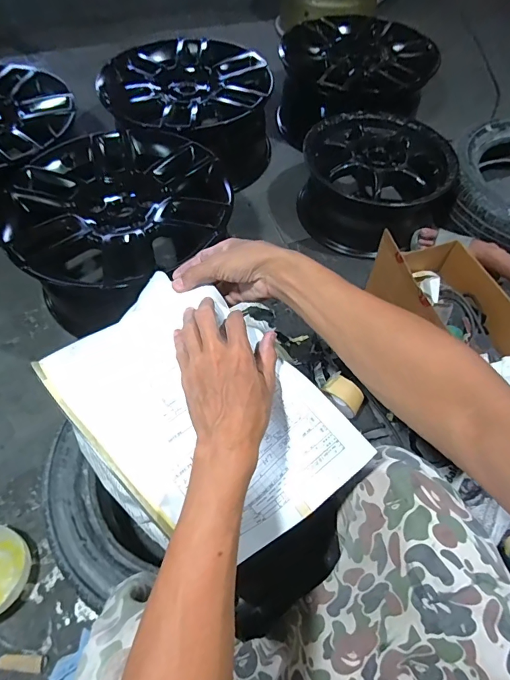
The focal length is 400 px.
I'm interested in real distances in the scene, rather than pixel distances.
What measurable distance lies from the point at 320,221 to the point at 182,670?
1105 mm

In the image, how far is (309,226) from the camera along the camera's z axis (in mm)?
1203

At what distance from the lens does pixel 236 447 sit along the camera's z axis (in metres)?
0.345

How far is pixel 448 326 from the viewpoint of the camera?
94.8 centimetres

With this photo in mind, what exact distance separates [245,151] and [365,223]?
46.5 cm

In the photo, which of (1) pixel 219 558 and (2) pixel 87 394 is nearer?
(1) pixel 219 558

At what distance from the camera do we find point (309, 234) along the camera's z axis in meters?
1.201

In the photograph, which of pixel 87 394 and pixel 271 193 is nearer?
pixel 87 394

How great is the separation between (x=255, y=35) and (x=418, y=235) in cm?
155.9

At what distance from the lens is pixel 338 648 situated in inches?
18.03

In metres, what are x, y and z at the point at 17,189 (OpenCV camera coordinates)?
(-0.550, -0.347, 0.960)

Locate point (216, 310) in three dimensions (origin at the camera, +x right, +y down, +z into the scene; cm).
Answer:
(-4.3, -3.3, 46.0)

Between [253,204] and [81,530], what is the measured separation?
994 millimetres

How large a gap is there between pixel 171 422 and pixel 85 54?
2.022m

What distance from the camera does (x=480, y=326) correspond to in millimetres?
942

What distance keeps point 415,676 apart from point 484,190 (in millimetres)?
1085

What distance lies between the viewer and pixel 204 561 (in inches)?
11.72

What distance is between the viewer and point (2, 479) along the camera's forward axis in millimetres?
813

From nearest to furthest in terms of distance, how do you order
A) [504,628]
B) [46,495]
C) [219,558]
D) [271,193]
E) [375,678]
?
[219,558], [504,628], [375,678], [46,495], [271,193]

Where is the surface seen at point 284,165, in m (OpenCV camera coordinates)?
(0.099, -0.584, 1.375)

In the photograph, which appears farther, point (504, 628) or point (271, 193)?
point (271, 193)

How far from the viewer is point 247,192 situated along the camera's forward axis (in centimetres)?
131.2

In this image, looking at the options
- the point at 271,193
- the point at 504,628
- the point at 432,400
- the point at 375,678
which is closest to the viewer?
the point at 432,400
